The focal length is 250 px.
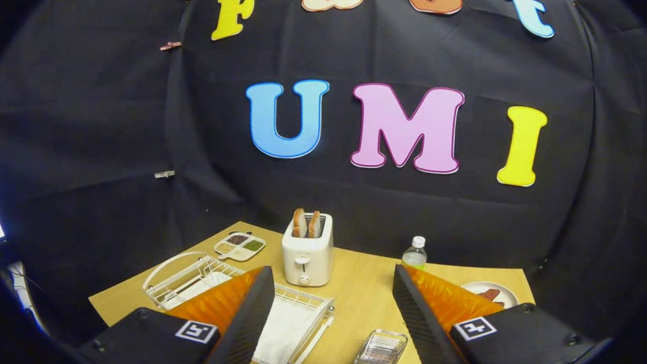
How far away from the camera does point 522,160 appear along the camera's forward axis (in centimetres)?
61.9

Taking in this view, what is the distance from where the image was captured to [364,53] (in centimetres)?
71.0

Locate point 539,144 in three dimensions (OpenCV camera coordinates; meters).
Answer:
(0.717, -0.138, 0.580)

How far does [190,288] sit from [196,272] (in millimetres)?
73

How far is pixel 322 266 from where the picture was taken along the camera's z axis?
0.603 m

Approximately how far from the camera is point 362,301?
562mm

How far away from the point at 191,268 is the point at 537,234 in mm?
1156

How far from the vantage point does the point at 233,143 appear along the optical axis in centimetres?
98.2

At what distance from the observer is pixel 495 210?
0.692 meters

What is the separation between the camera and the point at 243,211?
1.076 m

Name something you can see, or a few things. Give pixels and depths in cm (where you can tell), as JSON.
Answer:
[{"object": "small clear ribbed basket", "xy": [380, 351]}, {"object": "white toaster", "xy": [308, 250], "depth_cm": 57.7}, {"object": "water bottle", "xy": [415, 253]}, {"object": "white plate", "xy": [508, 294], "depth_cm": 46.4}, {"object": "white wire dish rack", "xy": [292, 314]}, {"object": "divided snack tray", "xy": [239, 245], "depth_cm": 78.6}]

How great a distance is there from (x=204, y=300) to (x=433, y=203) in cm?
78.6

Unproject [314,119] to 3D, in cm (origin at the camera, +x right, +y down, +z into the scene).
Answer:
(-3.2, -24.7, 82.8)

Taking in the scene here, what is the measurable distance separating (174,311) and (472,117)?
0.833 meters

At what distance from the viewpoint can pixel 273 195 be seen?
97.6 centimetres

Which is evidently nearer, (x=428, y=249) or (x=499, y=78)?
(x=499, y=78)

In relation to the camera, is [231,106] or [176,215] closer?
[231,106]

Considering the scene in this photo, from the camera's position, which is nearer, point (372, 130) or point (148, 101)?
point (372, 130)
